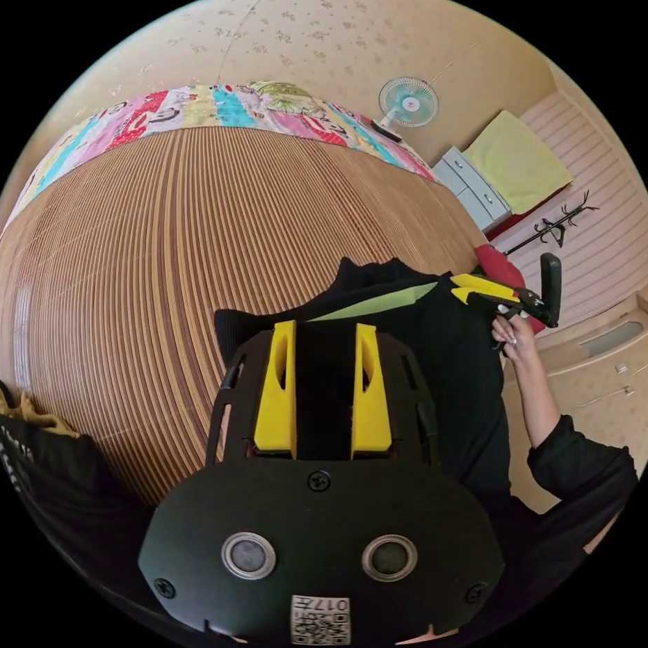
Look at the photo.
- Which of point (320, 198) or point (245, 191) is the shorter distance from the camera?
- Going with point (245, 191).
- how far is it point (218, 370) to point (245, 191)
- They're about 366 mm apart.
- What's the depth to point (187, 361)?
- 214 mm, roughly.
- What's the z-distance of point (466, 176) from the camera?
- Roughly 1657 mm from the viewpoint.
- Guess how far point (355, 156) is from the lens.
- Close to 659 mm.
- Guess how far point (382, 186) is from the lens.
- Somewhere near 635 mm.
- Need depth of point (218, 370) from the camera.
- It's 228 mm away.
